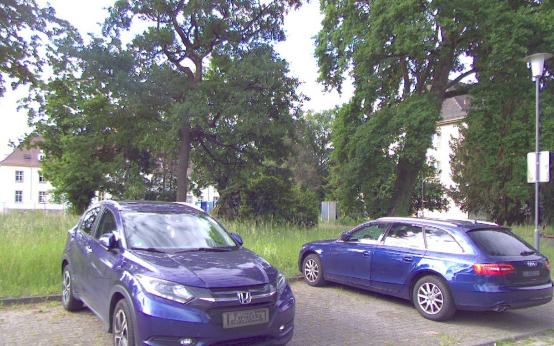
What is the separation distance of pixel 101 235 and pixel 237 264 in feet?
5.13

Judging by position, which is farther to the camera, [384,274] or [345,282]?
[345,282]

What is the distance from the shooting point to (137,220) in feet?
24.0

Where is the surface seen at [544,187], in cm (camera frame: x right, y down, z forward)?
(2194, 125, 3968)

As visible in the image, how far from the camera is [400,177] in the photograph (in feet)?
86.5

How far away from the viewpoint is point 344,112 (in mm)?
30707

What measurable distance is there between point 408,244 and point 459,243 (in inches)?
35.2

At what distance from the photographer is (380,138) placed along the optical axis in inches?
911

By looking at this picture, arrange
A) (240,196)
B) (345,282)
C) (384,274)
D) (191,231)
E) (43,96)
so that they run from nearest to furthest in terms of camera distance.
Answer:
1. (191,231)
2. (384,274)
3. (345,282)
4. (240,196)
5. (43,96)

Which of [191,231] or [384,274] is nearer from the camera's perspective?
[191,231]

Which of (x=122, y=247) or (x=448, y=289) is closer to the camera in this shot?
(x=122, y=247)

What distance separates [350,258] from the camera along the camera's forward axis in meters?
8.16

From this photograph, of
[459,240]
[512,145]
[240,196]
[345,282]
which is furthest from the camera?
[240,196]

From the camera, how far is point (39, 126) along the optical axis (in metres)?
45.4

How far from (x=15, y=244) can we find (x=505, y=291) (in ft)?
26.0

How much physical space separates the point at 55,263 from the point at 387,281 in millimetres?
5741

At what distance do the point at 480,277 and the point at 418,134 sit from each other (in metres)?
21.0

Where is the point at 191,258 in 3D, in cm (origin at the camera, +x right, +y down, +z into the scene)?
(-83, 80, 426)

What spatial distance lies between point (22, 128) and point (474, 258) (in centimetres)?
4973

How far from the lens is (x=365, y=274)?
7897 mm

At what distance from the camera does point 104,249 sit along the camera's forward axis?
15.3ft

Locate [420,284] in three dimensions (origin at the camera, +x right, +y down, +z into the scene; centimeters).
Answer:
(213, 162, 691)

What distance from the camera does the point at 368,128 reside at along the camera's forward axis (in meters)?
24.0
